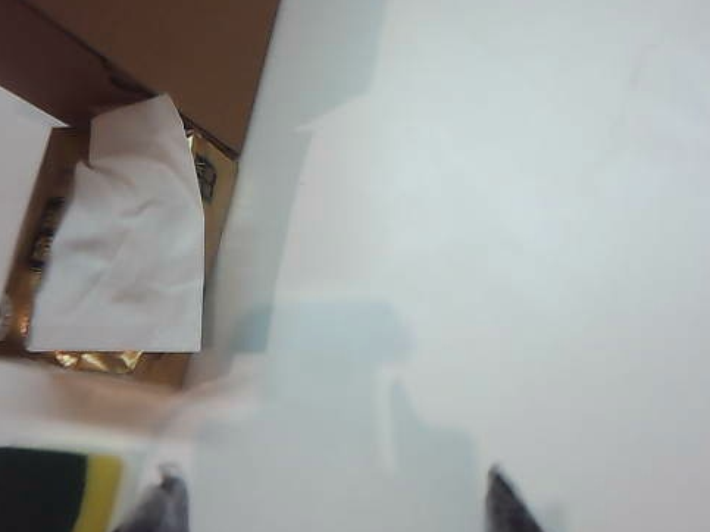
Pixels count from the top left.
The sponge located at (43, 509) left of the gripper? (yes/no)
Yes.
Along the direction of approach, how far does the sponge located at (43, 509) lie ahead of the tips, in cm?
14.6 cm.
